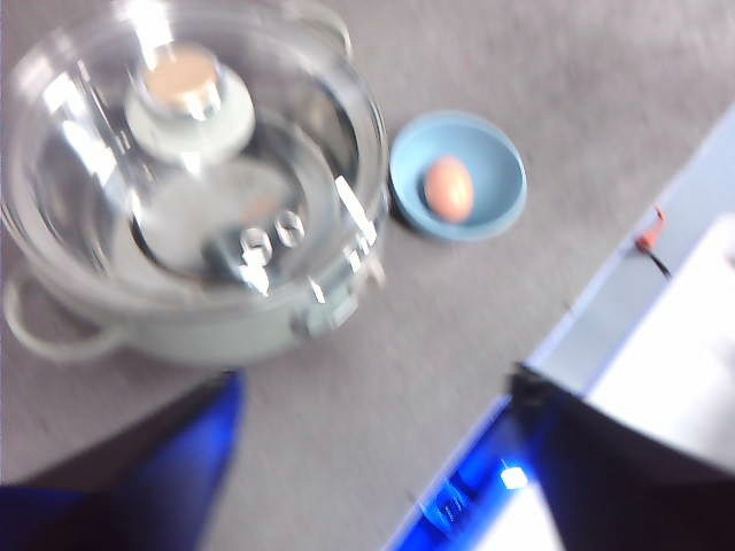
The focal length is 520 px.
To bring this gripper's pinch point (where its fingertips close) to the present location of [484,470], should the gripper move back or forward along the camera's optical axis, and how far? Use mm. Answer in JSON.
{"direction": "back", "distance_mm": 22}

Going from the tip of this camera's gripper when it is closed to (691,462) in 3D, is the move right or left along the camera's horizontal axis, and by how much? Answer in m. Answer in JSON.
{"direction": "right", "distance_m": 0.042}

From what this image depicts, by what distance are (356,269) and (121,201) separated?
0.650ft

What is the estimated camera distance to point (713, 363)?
0.48m

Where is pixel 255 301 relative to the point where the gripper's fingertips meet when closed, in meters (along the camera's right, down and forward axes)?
(-0.071, -0.012, 0.176)

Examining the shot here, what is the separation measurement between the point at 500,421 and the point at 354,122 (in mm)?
315

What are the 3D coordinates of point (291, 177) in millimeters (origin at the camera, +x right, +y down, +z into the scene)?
(-73, -85, 450)

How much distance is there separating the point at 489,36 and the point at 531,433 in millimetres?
577

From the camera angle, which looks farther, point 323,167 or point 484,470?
point 323,167

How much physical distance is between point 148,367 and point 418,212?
250 mm

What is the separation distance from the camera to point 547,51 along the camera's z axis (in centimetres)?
58.4

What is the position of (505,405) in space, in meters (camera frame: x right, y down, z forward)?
(0.026, 0.026, 0.105)

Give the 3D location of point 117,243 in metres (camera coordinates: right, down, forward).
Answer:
(-0.188, -0.023, 0.382)

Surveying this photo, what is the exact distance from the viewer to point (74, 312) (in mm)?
420

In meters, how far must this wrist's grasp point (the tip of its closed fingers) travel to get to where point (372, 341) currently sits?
0.31

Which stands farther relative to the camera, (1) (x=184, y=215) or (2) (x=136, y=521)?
(1) (x=184, y=215)

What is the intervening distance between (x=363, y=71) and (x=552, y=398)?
50.6 centimetres

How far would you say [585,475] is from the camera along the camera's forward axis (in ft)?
0.26

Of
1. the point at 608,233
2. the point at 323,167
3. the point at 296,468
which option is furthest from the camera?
the point at 608,233

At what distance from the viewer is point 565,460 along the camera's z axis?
0.09 m

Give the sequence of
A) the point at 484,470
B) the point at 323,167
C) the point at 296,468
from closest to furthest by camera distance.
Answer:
1. the point at 484,470
2. the point at 296,468
3. the point at 323,167

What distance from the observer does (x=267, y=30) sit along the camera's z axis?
380 mm

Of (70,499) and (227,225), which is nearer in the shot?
(70,499)

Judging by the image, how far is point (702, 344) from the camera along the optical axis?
1.589ft

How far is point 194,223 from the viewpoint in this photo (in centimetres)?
41.8

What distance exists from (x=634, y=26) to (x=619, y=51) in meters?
0.05

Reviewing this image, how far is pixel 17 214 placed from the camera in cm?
30.6
